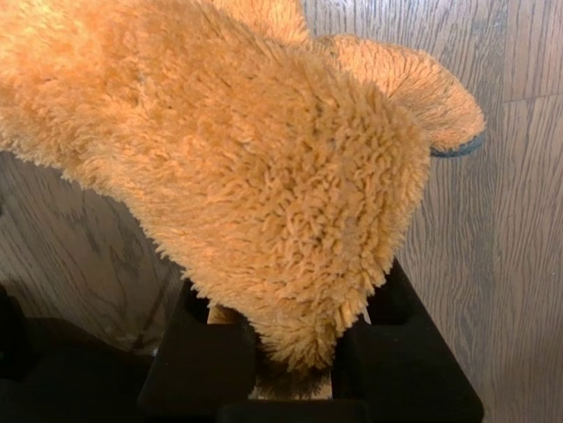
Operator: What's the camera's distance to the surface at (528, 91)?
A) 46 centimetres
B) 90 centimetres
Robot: A
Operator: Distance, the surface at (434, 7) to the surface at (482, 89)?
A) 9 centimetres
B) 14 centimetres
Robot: A
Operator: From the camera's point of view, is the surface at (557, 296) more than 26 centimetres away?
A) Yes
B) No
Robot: A
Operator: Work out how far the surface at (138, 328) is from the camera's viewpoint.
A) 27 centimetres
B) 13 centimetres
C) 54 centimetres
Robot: C
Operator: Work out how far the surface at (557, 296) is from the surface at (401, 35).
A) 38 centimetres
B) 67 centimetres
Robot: A
